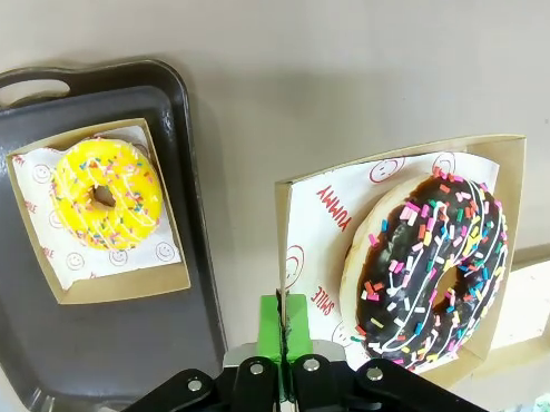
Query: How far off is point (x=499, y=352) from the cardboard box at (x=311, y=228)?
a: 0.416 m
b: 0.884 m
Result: a
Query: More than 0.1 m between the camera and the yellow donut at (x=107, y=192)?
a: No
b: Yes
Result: b
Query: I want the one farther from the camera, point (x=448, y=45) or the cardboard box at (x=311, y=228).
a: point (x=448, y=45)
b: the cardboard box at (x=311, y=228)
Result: a
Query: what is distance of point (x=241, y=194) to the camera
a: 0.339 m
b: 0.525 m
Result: a
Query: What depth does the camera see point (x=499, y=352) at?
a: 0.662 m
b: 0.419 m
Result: b
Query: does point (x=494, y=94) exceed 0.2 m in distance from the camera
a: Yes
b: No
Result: a
